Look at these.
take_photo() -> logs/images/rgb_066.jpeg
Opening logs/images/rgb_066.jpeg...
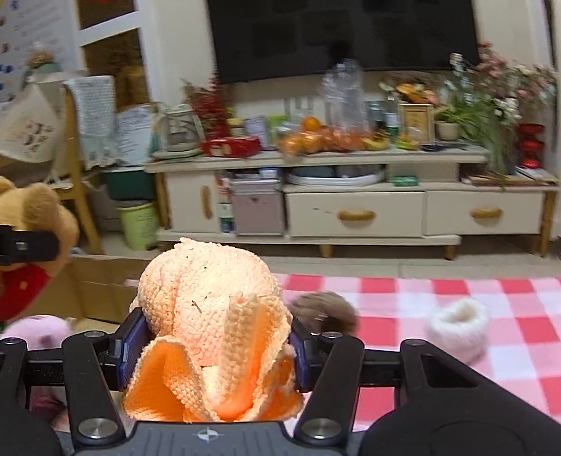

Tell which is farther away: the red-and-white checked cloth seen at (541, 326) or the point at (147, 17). point at (147, 17)
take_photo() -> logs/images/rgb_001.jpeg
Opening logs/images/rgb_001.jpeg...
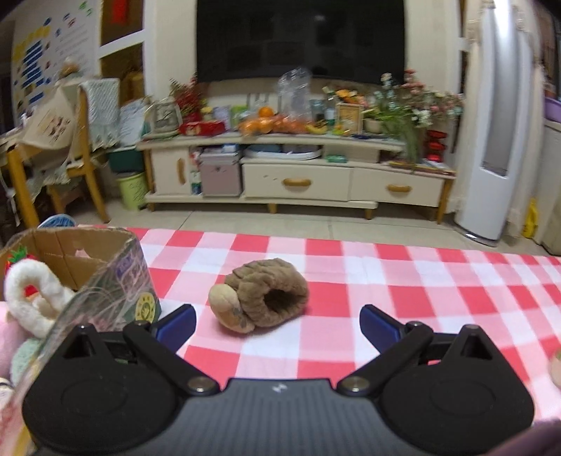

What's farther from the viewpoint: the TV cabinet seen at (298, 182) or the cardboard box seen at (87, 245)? TV cabinet
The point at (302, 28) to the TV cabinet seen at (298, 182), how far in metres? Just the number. 0.86
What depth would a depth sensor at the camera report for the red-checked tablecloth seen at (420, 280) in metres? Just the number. 0.31
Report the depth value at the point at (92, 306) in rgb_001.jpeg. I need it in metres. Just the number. 0.15
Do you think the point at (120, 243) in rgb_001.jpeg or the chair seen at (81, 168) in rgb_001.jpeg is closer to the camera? point at (120, 243) in rgb_001.jpeg
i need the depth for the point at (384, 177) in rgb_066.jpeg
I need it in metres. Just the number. 1.35
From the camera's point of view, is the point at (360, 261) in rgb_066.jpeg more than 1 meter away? Yes
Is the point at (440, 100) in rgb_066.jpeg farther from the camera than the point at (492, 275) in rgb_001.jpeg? Yes
